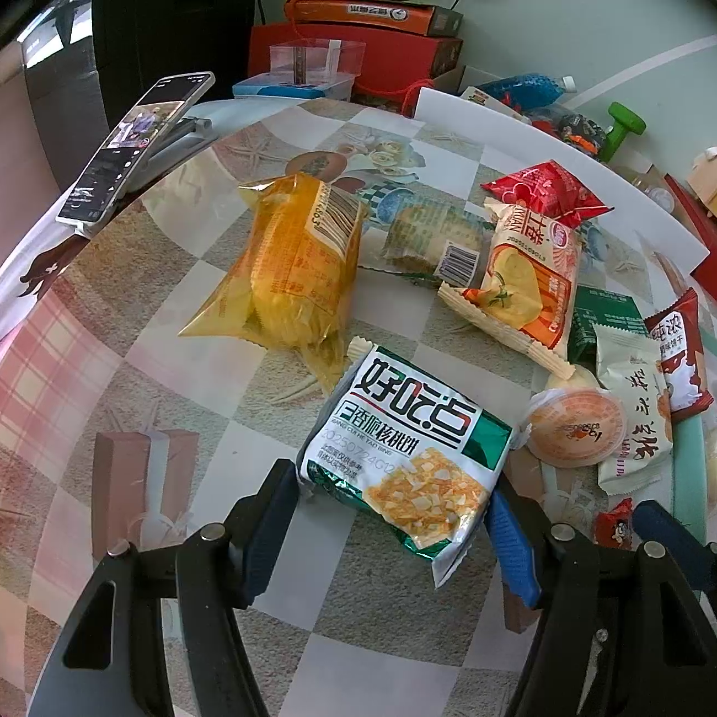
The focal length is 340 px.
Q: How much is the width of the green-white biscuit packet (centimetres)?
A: 6.2 cm
